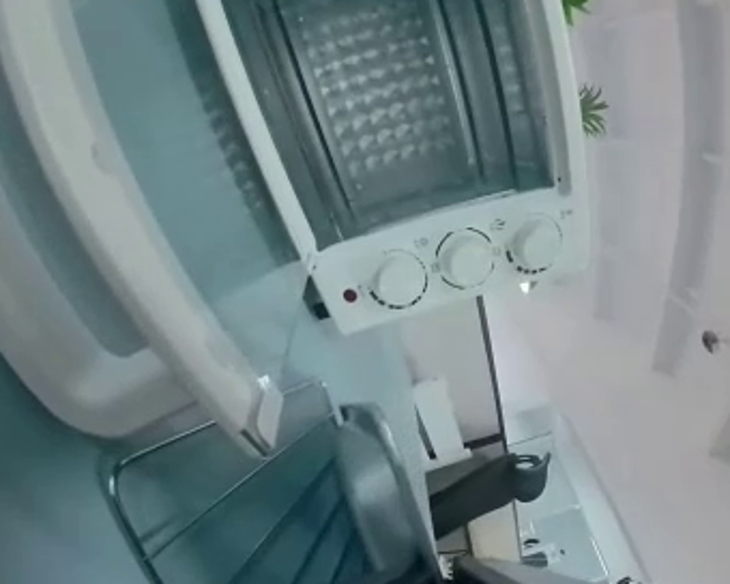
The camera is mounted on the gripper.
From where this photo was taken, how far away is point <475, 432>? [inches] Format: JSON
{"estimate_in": 41.9}

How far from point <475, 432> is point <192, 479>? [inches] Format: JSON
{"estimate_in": 45.1}

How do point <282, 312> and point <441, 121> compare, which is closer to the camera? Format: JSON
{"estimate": "point <282, 312>"}

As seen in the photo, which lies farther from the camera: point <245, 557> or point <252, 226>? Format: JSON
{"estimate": "point <252, 226>"}

